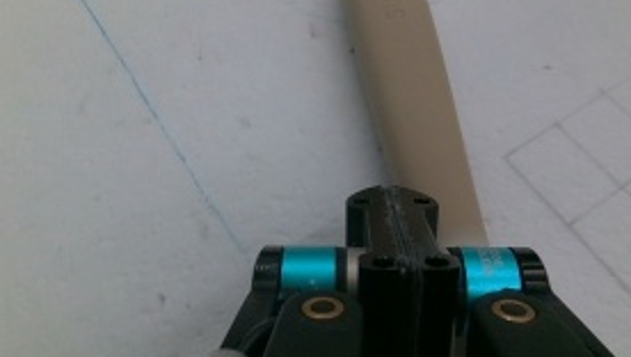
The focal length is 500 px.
Prompt: is the surface at (309, 8) more distant from the lens than the handle seen at (410, 92)
A: Yes
B: No
Response: A

Prompt: What distance separates the surface at (106, 303) from the camera?
A: 8.1 centimetres
B: 11.6 centimetres
Response: B

Prompt: does the camera sit more than 10 centimetres from the surface at (467, 284)
A: No
B: Yes
Response: A

Prompt: Is the surface at (156, 339) set back farther from the camera than the surface at (325, 99)?
A: Yes
B: No
Response: B

